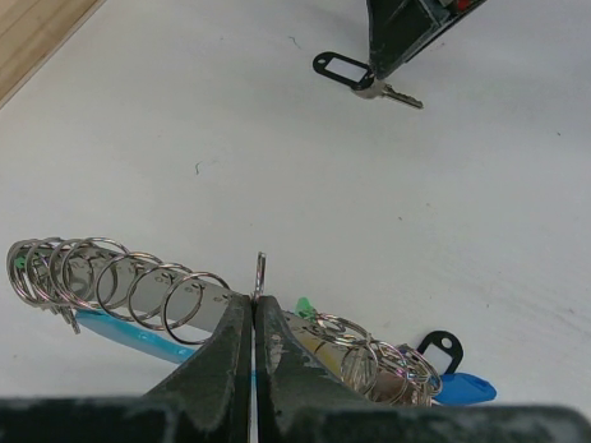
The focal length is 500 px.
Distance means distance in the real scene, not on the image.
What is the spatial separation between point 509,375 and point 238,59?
283 millimetres

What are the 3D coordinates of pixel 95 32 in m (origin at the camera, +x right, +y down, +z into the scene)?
(-0.164, -0.154, 0.401)

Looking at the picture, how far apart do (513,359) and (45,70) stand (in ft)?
1.26

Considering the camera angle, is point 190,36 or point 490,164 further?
point 190,36

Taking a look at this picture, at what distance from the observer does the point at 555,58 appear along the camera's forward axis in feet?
1.24

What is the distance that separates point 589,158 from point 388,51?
0.482 ft

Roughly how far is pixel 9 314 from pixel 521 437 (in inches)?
12.28

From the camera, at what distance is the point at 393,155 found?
0.34 m

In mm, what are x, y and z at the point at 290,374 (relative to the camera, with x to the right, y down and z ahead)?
(-1, 27, 86)

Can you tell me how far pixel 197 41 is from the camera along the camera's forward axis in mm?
393

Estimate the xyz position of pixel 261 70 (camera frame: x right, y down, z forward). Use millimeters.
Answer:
(-26, -112, 376)

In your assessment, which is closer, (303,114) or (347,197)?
(347,197)

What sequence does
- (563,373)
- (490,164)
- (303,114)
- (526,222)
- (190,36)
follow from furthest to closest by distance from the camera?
(190,36), (303,114), (490,164), (526,222), (563,373)

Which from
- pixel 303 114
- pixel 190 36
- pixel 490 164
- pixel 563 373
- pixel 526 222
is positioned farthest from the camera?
pixel 190 36

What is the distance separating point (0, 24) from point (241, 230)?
8.89 inches

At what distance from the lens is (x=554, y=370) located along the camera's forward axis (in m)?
0.27

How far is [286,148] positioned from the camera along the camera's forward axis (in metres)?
0.34

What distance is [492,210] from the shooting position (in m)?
0.32

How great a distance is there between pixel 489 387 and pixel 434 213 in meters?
0.11

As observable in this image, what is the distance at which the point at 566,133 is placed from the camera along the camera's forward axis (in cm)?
34.4

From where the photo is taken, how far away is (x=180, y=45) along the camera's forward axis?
0.39 metres

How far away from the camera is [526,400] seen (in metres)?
0.26
